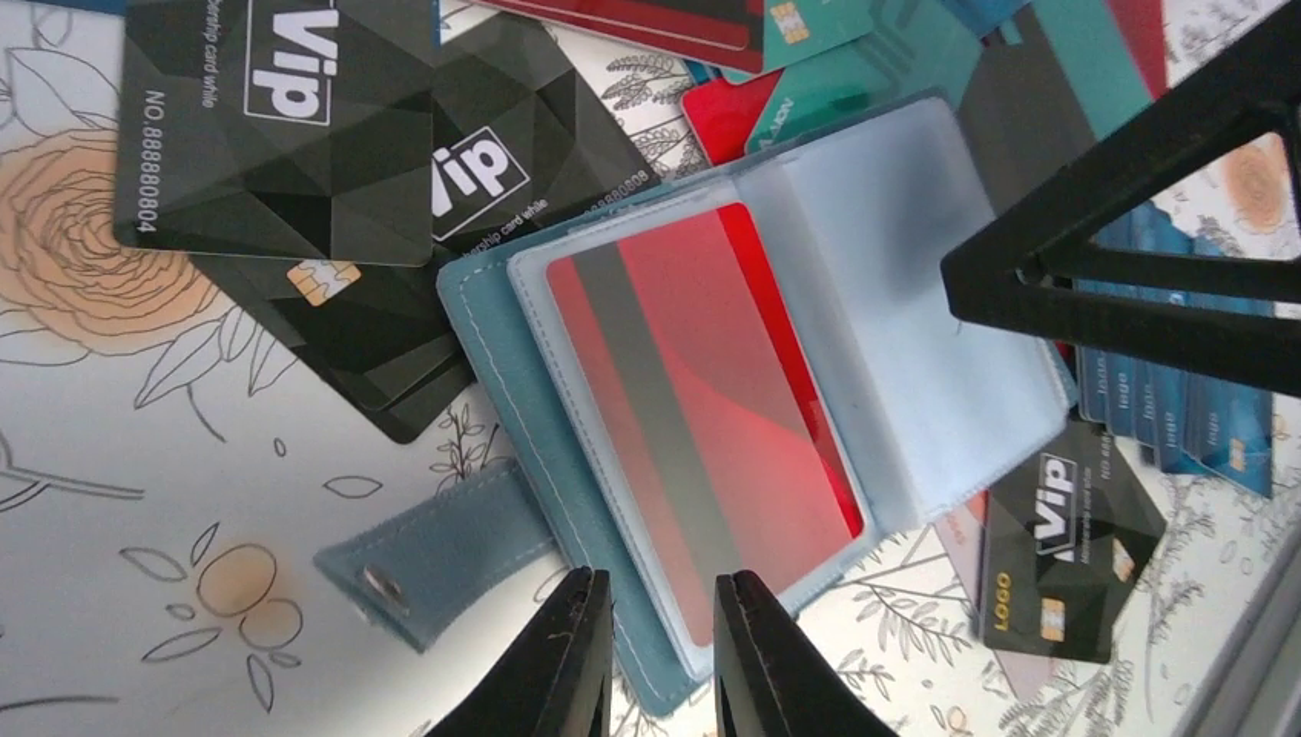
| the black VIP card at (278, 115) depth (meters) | 0.129 |
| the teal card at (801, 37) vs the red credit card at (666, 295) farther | teal card |
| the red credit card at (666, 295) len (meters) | 0.083 |
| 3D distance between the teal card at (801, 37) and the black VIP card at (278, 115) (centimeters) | 13.0 |
